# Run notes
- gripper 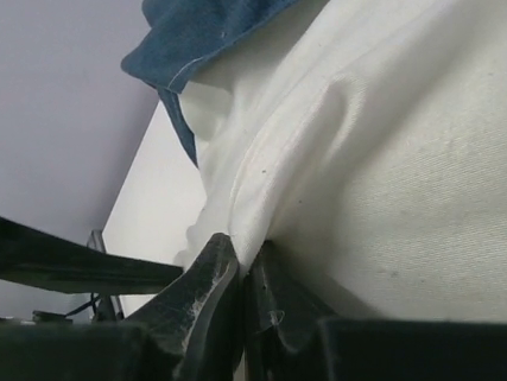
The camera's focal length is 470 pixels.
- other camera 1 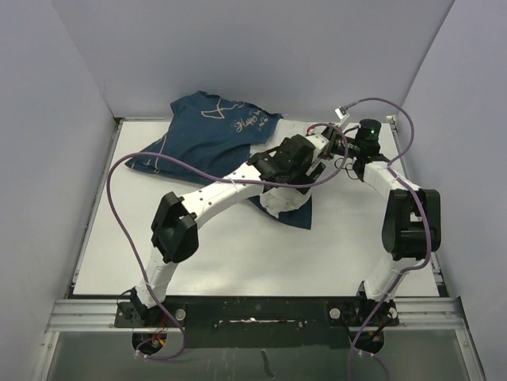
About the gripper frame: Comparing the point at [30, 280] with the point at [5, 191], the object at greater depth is the point at [5, 191].
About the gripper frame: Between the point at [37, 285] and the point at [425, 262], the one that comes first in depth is the point at [425, 262].
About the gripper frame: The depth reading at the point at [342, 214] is 125 millimetres.
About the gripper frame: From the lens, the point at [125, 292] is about 211 millimetres away.
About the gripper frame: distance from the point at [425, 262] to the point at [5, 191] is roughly 875 millimetres
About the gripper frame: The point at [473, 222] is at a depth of 108 millimetres.
